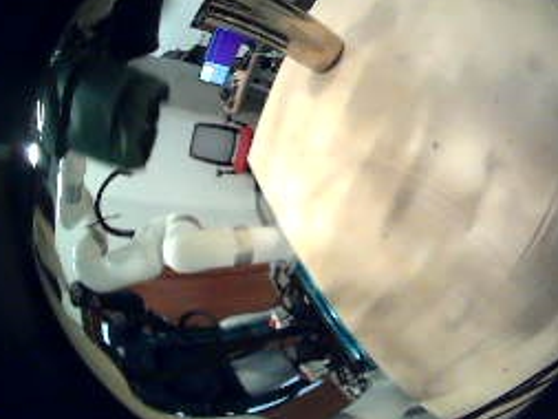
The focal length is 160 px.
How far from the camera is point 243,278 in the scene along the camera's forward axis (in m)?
1.620

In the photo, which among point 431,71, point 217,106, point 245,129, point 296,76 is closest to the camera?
point 431,71

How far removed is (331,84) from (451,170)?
28.1 cm

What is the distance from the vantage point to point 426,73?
10.6 cm

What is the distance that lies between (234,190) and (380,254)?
92.70 inches

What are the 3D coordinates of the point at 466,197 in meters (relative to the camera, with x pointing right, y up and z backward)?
(0.183, 0.002, -0.097)

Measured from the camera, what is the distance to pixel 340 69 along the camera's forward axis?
24.0cm

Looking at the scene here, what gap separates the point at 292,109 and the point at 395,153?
33.2 cm

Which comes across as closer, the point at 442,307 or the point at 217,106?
the point at 442,307

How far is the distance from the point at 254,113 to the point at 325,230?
8.033 ft

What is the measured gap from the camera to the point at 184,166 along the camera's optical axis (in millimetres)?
2052

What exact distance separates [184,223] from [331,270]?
33.3cm

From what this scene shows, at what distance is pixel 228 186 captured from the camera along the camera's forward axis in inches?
92.49

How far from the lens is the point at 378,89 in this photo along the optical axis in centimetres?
17.6

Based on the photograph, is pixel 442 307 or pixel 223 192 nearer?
pixel 442 307

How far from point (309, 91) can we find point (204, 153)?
175.8 cm

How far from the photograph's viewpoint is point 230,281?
1563 mm

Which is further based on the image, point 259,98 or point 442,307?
point 259,98

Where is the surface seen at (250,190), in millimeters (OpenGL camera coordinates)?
(-433, 269, -2506)

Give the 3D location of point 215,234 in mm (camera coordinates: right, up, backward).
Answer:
(-146, -60, -382)

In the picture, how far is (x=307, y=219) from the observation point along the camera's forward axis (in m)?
0.335

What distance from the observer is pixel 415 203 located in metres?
0.149

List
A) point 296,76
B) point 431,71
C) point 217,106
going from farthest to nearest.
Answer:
point 217,106
point 296,76
point 431,71
